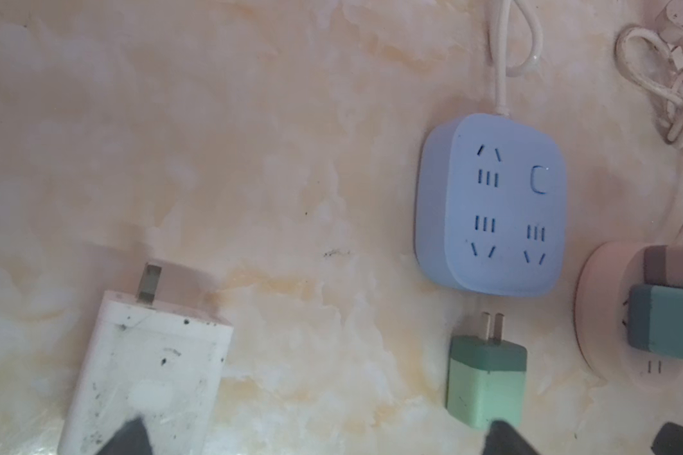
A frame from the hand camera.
Using column numbers that increase to the right, is the column of the light green plug located at (485, 394) the bigger number compared with the teal plug located at (678, 319)? Format: JSON
=> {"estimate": "no"}
Trimming the picture strip by strip from its bottom, does the light green plug located at (485, 394) survive longer than the teal plug located at (678, 319)? Format: JSON
=> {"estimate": "no"}
Once the picture is rotated 180 degrees, which would have the larger top-origin y pixel value, the teal plug located at (678, 319) or the light green plug located at (485, 394)? Format: JSON
=> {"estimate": "the teal plug"}
If the robot turned its wrist camera as little as possible so that the light green plug located at (485, 394) ended up dead centre, would it turn right or left? Format: JSON
=> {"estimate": "right"}
